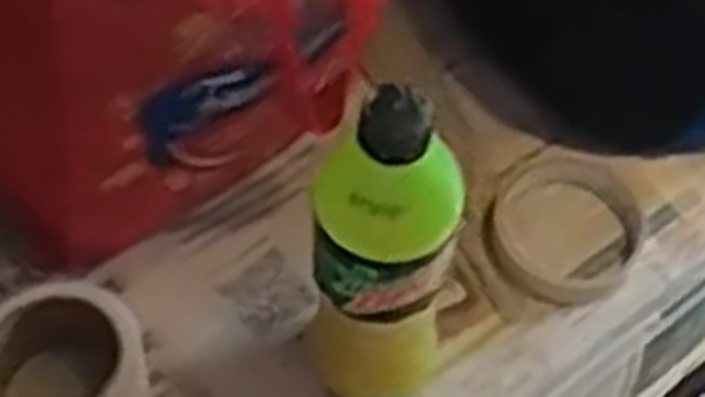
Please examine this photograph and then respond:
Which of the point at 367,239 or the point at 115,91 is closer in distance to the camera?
the point at 367,239

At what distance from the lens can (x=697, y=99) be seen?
810 millimetres

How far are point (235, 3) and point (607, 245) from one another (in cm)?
26.0

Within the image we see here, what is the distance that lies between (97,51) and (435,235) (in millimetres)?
189

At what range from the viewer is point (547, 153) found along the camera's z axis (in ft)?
2.77

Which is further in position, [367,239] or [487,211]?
[487,211]

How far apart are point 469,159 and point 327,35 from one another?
0.12 meters

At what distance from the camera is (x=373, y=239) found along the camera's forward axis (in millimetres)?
615

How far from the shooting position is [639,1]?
815mm

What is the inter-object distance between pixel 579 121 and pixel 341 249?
0.903 feet

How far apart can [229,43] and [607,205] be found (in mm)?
247

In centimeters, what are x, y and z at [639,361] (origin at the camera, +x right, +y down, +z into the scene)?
(17.1, 9.7, 86.3)

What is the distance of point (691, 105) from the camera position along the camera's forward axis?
0.81m

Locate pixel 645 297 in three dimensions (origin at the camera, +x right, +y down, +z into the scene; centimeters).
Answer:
(16.1, 5.5, 79.6)

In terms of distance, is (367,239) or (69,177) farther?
(69,177)

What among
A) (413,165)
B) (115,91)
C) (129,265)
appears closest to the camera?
(413,165)

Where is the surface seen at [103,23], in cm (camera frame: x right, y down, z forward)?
(-11.3, -8.0, 67.8)

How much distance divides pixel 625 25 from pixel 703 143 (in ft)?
0.27

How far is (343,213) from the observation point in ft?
2.02

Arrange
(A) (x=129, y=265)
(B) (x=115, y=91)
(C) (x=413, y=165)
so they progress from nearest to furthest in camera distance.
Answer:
(C) (x=413, y=165)
(B) (x=115, y=91)
(A) (x=129, y=265)

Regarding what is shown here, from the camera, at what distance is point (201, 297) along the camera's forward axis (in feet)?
2.60

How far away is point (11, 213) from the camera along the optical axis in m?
0.80

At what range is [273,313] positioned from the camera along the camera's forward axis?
787 millimetres
